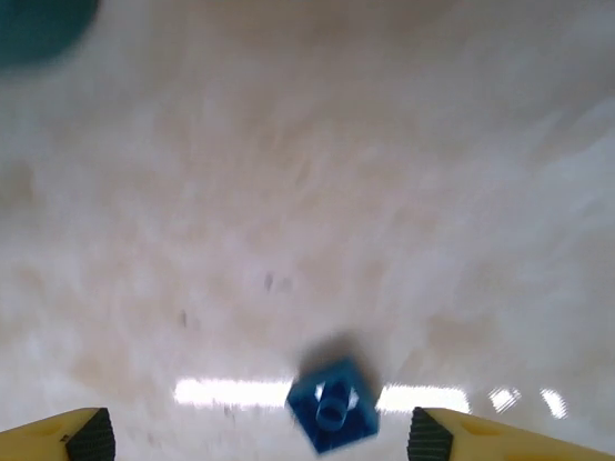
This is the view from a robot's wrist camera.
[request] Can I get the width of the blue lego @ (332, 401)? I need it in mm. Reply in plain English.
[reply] 35 millimeters
